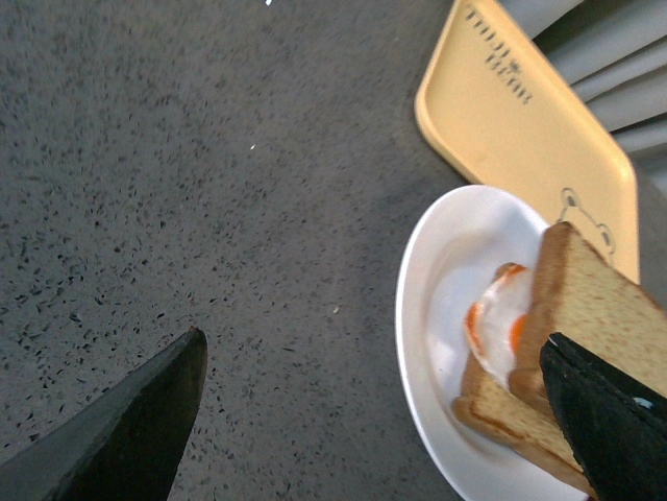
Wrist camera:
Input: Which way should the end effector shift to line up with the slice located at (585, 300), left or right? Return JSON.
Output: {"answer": "right"}
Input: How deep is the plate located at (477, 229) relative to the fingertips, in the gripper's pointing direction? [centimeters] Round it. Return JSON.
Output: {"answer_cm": 17}
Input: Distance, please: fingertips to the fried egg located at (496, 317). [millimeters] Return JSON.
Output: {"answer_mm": 174}
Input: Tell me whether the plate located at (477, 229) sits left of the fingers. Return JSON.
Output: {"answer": false}
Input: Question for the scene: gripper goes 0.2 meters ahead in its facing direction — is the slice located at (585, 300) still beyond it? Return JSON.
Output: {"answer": false}
